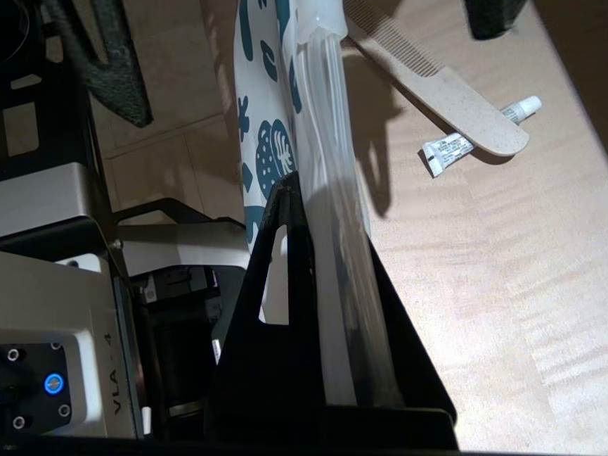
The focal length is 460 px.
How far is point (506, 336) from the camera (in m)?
0.233
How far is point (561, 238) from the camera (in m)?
0.242
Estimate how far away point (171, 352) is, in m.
0.789
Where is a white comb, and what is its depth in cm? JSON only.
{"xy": [434, 86], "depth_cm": 26.1}
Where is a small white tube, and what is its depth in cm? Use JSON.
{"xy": [450, 150], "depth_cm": 25.3}
